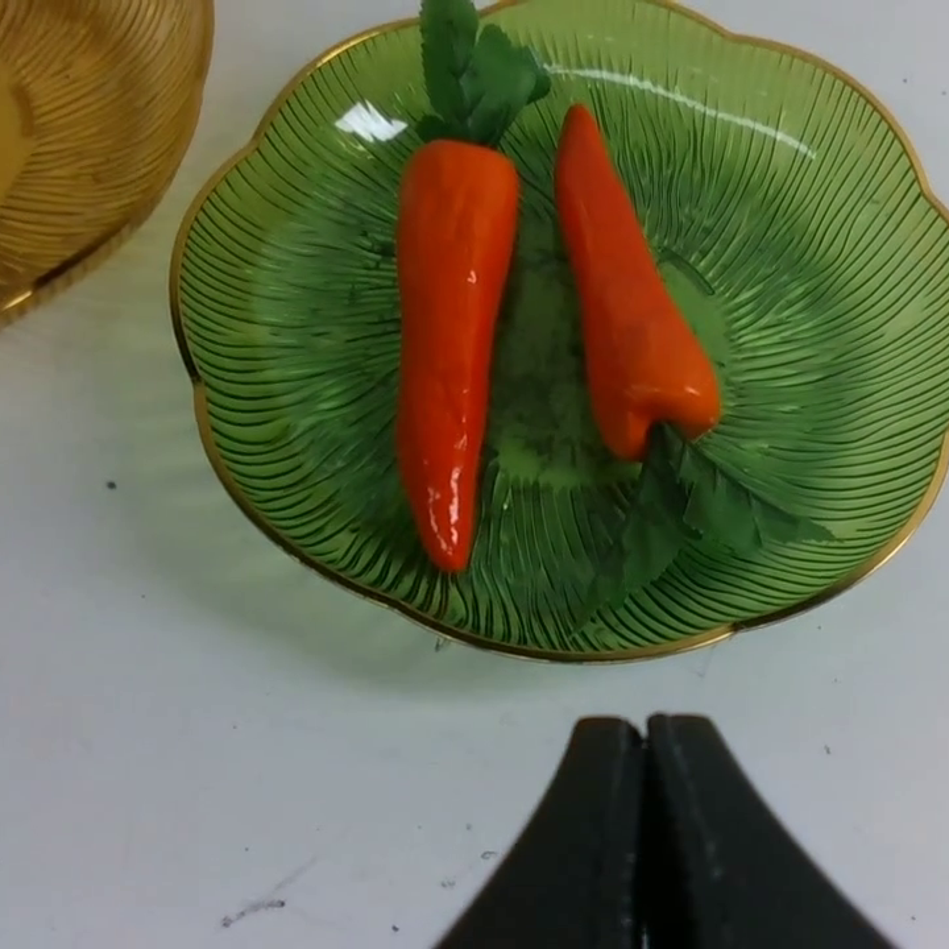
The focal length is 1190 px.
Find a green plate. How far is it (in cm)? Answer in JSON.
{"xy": [854, 305], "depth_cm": 41.0}
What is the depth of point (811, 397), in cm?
39.9
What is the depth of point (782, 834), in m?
0.091
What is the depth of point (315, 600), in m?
0.361
